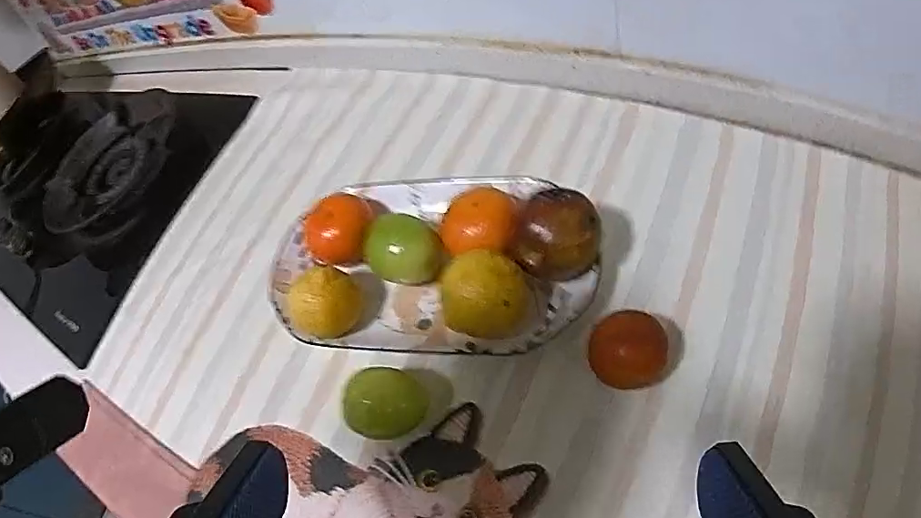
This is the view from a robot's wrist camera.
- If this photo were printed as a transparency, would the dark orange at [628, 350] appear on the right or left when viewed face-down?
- left
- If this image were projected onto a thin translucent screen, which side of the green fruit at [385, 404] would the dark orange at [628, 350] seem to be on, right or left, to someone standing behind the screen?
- left
